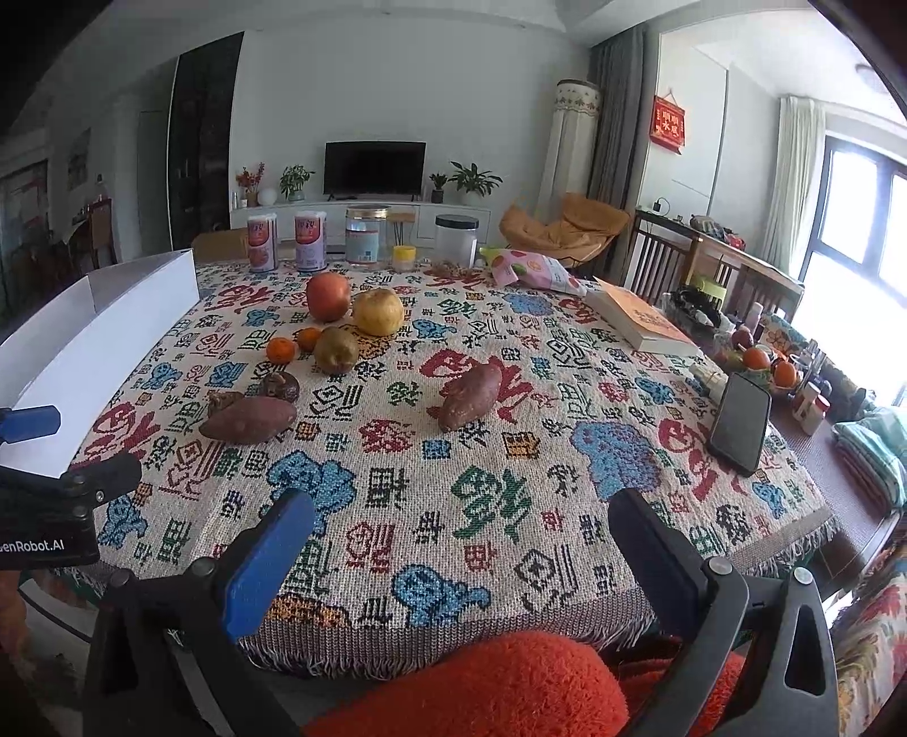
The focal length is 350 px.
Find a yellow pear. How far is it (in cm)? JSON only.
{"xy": [378, 310], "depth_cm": 40.9}
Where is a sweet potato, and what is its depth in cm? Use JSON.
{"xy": [247, 420], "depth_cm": 24.8}
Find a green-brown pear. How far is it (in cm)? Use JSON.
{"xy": [336, 350], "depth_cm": 34.0}
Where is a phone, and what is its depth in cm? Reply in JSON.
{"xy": [740, 423], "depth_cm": 32.8}
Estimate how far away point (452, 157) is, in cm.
253.0
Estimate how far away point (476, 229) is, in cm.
62.7
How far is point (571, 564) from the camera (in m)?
0.21
